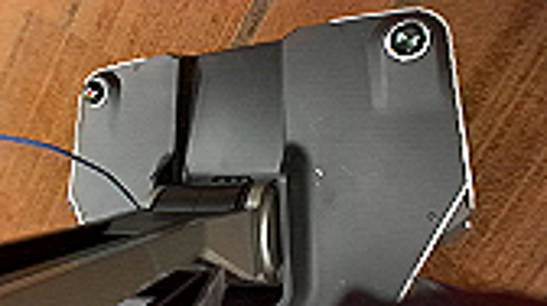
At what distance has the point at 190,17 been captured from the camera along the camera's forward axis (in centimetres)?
80.2

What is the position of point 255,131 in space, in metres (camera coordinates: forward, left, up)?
(0.471, 0.028, 0.034)

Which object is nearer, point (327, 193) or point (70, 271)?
point (70, 271)

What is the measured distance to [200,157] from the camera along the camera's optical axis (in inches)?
20.17

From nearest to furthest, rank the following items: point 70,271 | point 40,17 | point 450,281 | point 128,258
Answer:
point 70,271 → point 128,258 → point 450,281 → point 40,17

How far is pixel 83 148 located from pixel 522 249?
86.8 centimetres

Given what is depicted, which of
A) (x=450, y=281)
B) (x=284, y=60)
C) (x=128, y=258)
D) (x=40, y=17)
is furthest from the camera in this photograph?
(x=40, y=17)

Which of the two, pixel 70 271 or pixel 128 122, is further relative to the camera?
pixel 128 122

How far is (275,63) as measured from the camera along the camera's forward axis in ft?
1.545

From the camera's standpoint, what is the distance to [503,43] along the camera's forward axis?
1.923ft

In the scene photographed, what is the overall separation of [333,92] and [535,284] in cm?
56.3

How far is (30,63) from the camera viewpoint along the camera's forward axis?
97.7 centimetres

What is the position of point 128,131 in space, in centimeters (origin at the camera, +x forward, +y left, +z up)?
(52.4, 25.7, 3.8)

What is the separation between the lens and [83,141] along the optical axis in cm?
55.5

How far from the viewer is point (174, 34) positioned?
817 millimetres

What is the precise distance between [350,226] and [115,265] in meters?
0.289

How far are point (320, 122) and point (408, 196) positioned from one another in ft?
0.487

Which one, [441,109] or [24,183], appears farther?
[24,183]

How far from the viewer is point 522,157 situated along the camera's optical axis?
574mm

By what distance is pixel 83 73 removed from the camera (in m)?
0.909

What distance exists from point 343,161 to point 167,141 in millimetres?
292

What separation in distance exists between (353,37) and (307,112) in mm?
121

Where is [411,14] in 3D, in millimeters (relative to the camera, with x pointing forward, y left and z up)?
(391, -185, 185)
